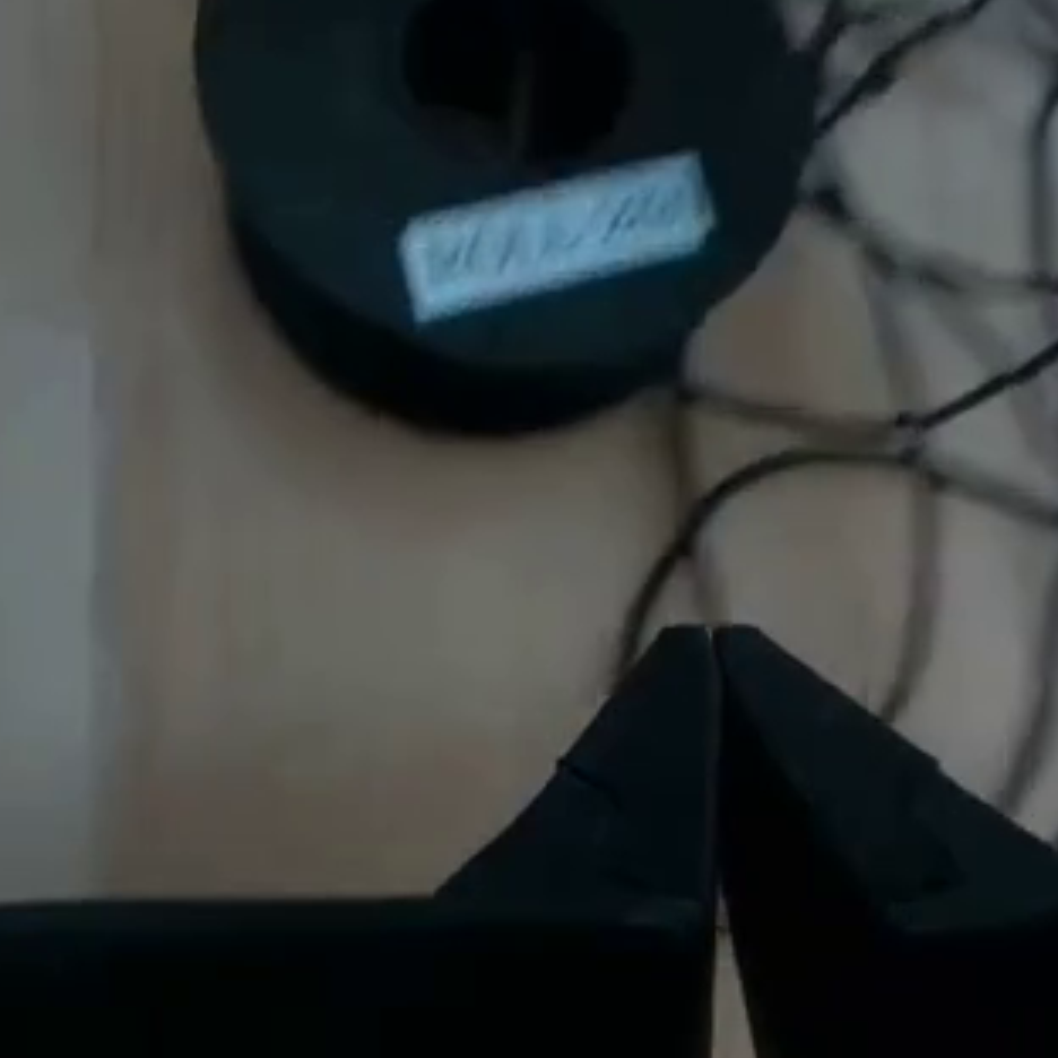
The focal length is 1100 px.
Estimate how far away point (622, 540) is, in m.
0.151
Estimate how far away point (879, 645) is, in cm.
16.1
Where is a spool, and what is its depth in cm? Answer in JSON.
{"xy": [510, 120], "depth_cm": 12.5}
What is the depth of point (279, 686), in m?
0.129
